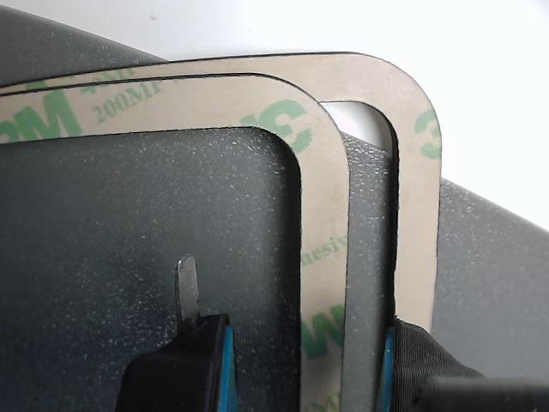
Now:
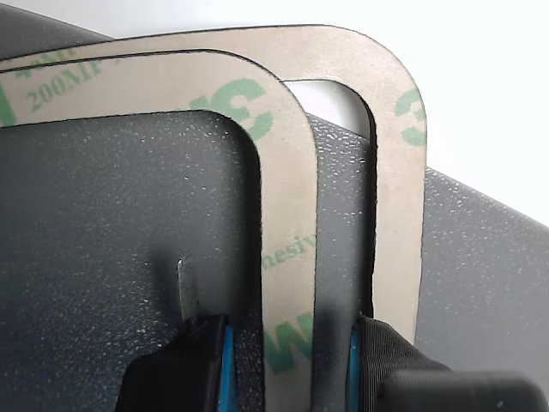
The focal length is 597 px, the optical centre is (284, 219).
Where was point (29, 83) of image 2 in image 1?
[94, 99]
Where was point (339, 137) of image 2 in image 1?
[365, 151]
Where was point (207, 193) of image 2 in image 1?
[250, 199]
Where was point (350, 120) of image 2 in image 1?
[374, 136]
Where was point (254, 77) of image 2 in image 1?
[296, 99]
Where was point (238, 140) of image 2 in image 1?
[279, 153]
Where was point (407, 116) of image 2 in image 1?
[425, 133]
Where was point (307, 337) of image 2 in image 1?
[339, 326]
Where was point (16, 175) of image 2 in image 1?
[75, 181]
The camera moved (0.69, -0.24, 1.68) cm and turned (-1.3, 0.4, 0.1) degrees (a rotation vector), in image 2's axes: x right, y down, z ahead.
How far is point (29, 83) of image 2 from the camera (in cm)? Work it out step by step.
In image 1: (94, 99)
Lens distortion: too large to triangulate
Estimated depth ≈ 9.4 cm
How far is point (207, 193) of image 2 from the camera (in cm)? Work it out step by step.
In image 1: (250, 199)
Lens distortion: small
Without the rotation = (250, 199) rotated by (1.3, -0.4, -0.1) degrees = (246, 185)
Disparity in x = 246 − 207 = 39 px
Pixels from centre = 246 − 284 = -38 px
Depth = (focal length × move right − pixels from centre × move ahead) / disparity = (597 × 0.69 − (-38) × 1.68) / 39 = (411.93 − (-63.84)) / 39 = 475.77 / 39 = 12.2 cm
